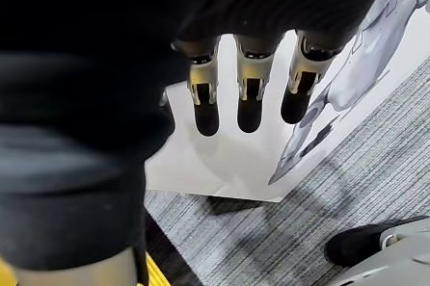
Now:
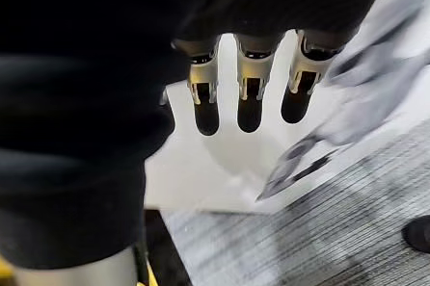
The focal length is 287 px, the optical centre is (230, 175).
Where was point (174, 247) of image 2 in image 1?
[181, 261]
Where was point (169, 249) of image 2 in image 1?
[177, 266]
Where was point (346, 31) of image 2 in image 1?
on the gripper
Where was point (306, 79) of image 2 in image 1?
on the gripper
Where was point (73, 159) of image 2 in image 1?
on the gripper
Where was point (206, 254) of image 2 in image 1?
[218, 261]
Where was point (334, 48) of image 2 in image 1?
on the gripper
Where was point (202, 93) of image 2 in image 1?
on the gripper
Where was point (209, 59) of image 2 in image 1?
on the gripper
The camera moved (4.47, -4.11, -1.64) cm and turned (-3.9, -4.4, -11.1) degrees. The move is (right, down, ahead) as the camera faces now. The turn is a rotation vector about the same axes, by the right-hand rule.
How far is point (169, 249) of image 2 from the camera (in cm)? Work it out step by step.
Match in image 1: (177, 266)
Lens distortion: small
Corrected for the turn = (177, 266) rotated by (3.9, 4.4, 11.1) degrees = (186, 235)
Shift in x = 186 - 169 = 17 px
Pixels from centre = 186 - 230 = -44 px
Depth = (focal length · move right - pixels from centre · move ahead) / shift = (287 · 4.47 - (-44) · (-1.64)) / 17 = (1282.89 - 72.16) / 17 = 1210.73 / 17 = 71.2 cm
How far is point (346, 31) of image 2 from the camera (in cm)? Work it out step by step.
Match in image 1: it moves with the camera, so can't triangulate
Depth ≈ 8.1 cm
